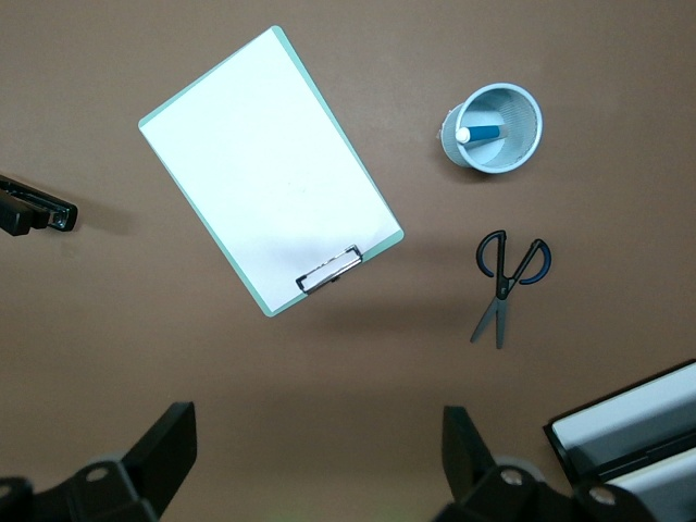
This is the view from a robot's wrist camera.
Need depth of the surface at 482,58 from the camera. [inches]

20.1

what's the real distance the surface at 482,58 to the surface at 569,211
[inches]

8.8

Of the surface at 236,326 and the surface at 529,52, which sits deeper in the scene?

surface at 236,326

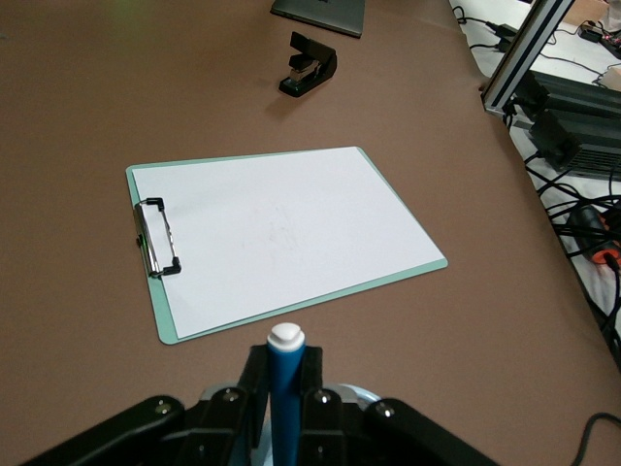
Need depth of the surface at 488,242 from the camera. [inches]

18.5

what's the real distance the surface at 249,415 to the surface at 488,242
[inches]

17.0

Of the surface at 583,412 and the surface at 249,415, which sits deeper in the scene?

surface at 583,412

